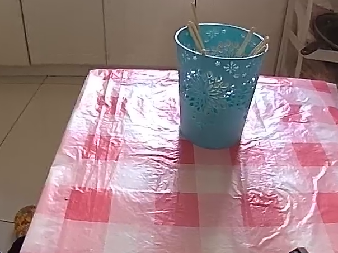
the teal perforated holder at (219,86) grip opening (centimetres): 10.9
